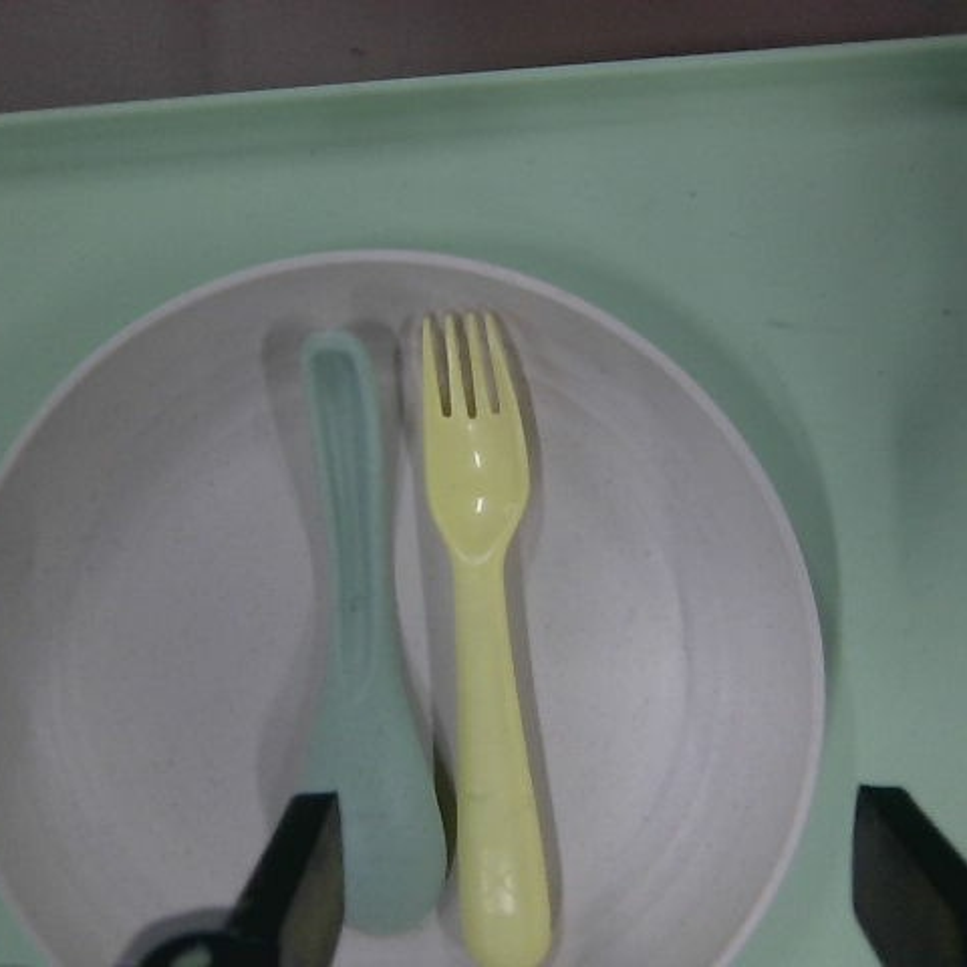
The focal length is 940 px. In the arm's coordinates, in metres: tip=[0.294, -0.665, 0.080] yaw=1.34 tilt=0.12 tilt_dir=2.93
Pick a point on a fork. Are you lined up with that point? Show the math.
Fork: at (486, 665)
Going straight down, the gripper lands at: (576, 722)
Offset right in the image ≈ -0.022 m
Offset up in the image ≈ 0.016 m
Image right, in the arm's axes = (cos(yaw), sin(yaw)) = (cos(1.34), sin(1.34)) = (0.229, 0.973)
Image up, in the arm's axes = (-sin(yaw), cos(yaw)) = (-0.973, 0.229)
Move = offset right · image right + offset up · image up = -0.022 · (0.229, 0.973) + 0.016 · (-0.973, 0.229) = (-0.021, -0.018) m
Goal = tip + move = (0.294, -0.665) + (-0.021, -0.018) = (0.273, -0.683) m
Distance to move = √((-0.021)² + (-0.018)²) = 0.028 m
Lined up (within 0.02 m)? 0.028 ≥ 0.02, so no
